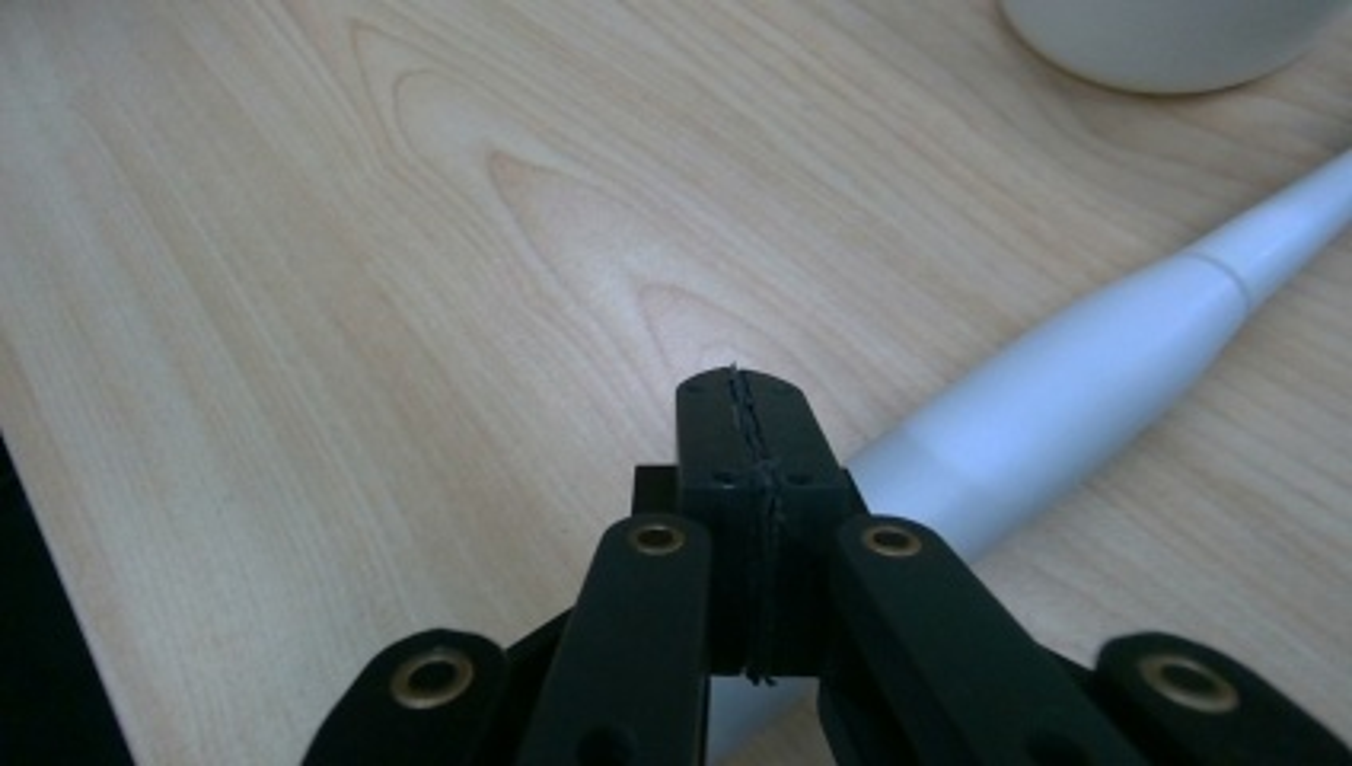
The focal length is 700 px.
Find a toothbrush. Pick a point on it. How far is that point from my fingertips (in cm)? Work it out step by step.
Where the fingertips would meet: pixel (729, 423), depth: about 11.2 cm
Toothbrush: pixel (996, 448), depth: about 11.4 cm
Ahead = object depth - fingertip depth = 11.4 - 11.2 = 0.2 cm
Right of the fingertips: about 4.4 cm
Down from the fingertips: about 0.4 cm
Straight-line distance = sqrt(ahead^2 + right^2 + down^2) = sqrt(0.2^2 + 4.4^2 + 0.4^2) = 4.4 cm
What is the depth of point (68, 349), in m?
0.166
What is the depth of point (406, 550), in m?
0.135
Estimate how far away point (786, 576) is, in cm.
7.7
